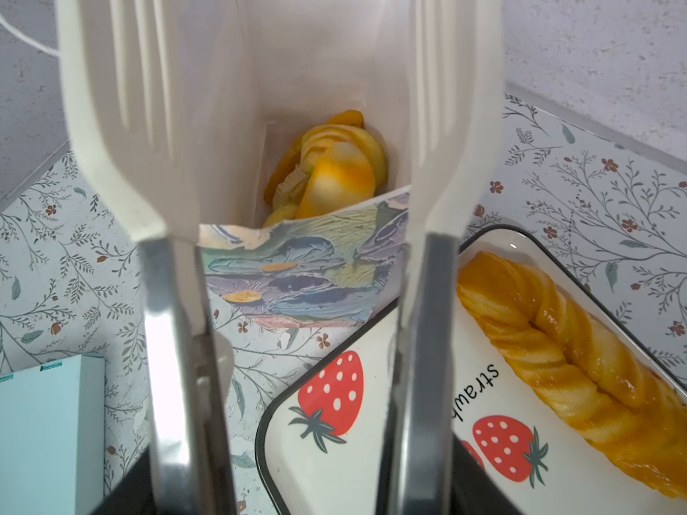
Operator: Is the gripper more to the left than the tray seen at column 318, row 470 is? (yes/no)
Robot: yes
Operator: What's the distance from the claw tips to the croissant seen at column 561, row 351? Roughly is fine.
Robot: roughly 33 cm
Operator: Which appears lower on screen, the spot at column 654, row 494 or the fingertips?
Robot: the spot at column 654, row 494
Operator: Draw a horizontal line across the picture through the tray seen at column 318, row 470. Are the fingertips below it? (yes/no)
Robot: no
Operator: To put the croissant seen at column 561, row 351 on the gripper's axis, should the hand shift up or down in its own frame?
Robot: down
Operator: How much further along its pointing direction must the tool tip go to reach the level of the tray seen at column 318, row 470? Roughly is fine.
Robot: roughly 12 cm
